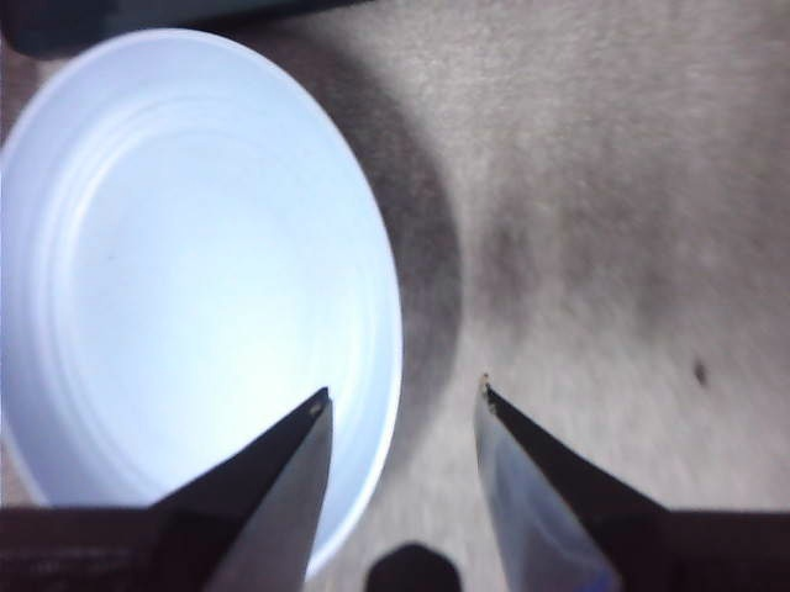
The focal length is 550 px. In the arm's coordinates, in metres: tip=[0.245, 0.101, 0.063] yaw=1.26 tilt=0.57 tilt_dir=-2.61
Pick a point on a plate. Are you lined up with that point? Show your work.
Plate: at (199, 268)
Spot straight below the gripper: (487, 387)
Offset right in the picture ≈ -0.117 m
Offset up in the picture ≈ 0.038 m
Picture right, in the arm's axes = (cos(yaw), sin(yaw)) = (cos(1.26), sin(1.26)) = (0.306, 0.952)
Picture up, in the arm's axes = (-sin(yaw), cos(yaw)) = (-0.952, 0.306)
Move = offset right · picture right + offset up · picture up = -0.117 · (0.306, 0.952) + 0.038 · (-0.952, 0.306) = (-0.072, -0.100) m
Goal = tip + move = (0.245, 0.101) + (-0.072, -0.100) = (0.173, 0.001) m
Length of the move = √((-0.072)² + (-0.100)²) = 0.123 m
Lined up (within 0.02 m)? 0.123 ≥ 0.02, so no
